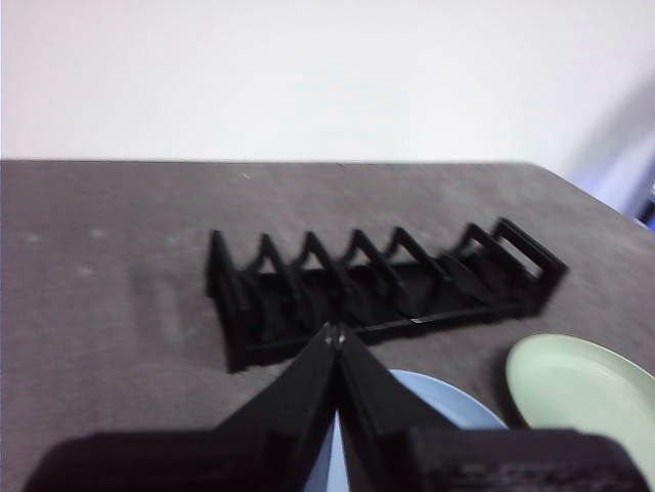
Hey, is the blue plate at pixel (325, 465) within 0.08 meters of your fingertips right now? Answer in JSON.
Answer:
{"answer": true}
